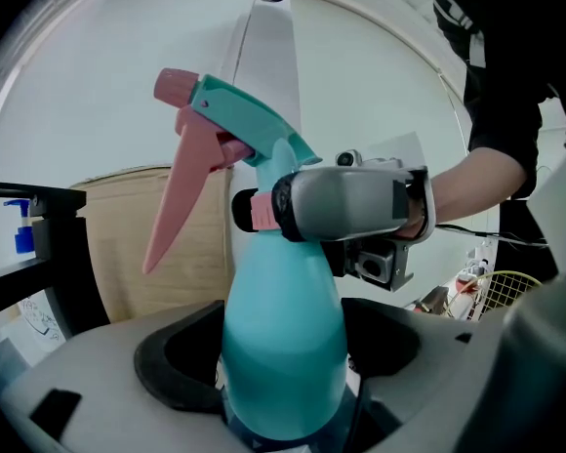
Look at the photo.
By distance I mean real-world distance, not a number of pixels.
Measure pixel column 242, row 285 to pixel column 336, row 319, straight line. No need to be exact.
2 in
Camera distance of pixel column 319, row 96? No need to be exact.
15 in
I want to know how far pixel column 336, row 319 is from the camera. No need to be exact.
2 in
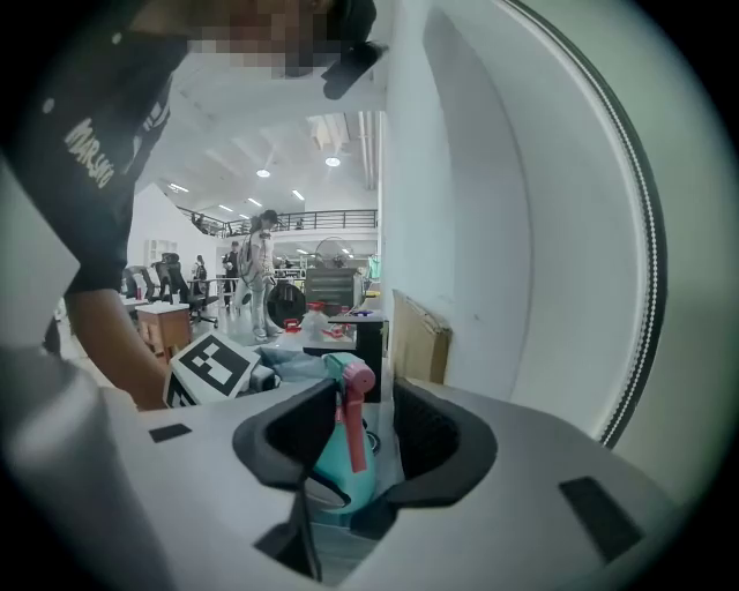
Measure pixel column 458, row 304 to pixel column 493, row 403, straight line. No need to be exact.
5 in
Camera distance of pixel column 296, row 348? No need to be exact.
24 in
I want to know how far pixel column 458, row 304 is from the camera. No need to be exact.
7 in
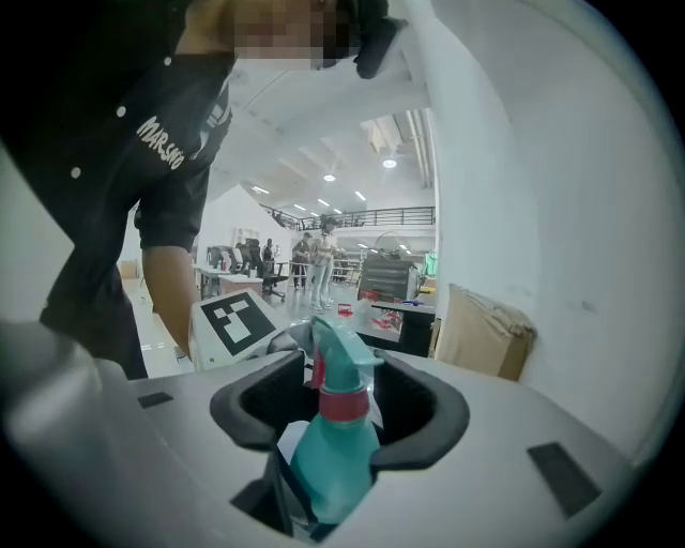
Measure pixel column 321, row 339 to pixel column 275, row 152, straight line. No need to be exact.
117 in
Camera distance of pixel column 275, row 152? No need to be exact.
84 in
I want to know how far pixel column 321, row 339 is from the camera. No need to be exact.
4 in
